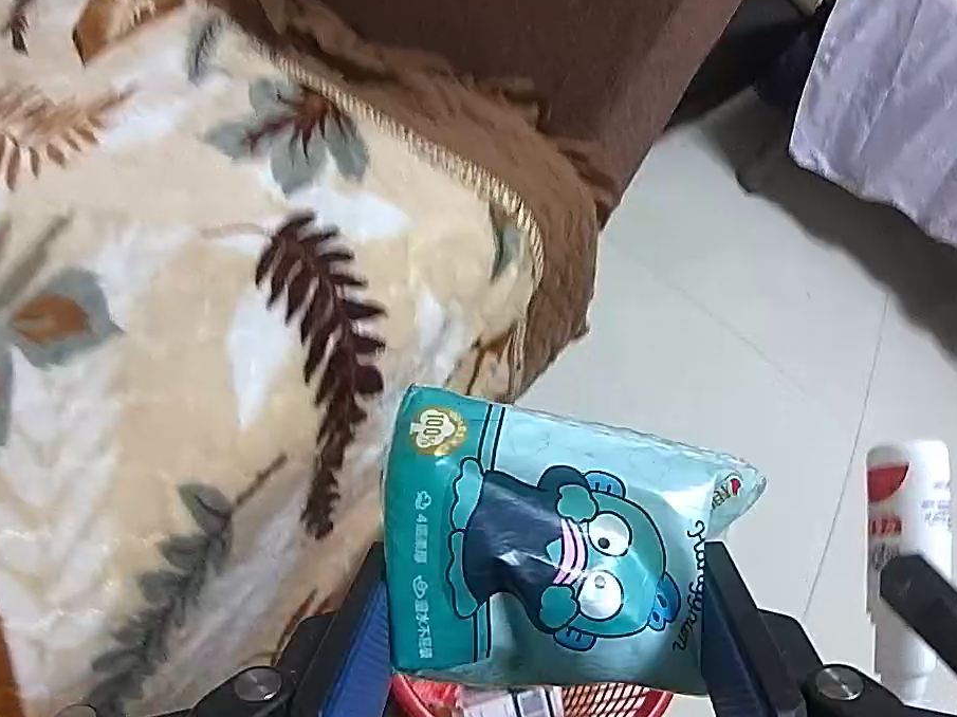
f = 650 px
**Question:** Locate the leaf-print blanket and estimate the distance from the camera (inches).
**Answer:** column 23, row 318, 10 inches

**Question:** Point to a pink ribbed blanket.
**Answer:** I can't find the pink ribbed blanket in this picture.

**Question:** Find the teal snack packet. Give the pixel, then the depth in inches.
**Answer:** column 553, row 543, 4 inches

